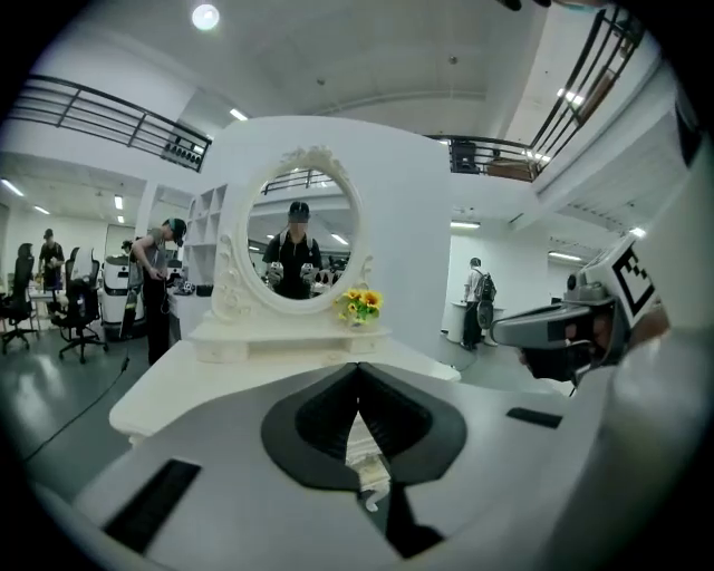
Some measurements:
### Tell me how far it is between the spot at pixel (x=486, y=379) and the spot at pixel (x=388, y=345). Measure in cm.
207 cm

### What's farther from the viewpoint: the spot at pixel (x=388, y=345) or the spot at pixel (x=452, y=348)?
The spot at pixel (x=452, y=348)

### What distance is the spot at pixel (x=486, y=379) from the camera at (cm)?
171 cm

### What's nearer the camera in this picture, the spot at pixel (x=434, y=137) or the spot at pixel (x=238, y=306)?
The spot at pixel (x=238, y=306)

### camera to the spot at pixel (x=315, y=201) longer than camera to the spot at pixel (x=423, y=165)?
No

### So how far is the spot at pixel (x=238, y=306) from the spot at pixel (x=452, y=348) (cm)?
332 cm

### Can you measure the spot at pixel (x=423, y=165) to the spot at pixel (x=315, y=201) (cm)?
76 cm

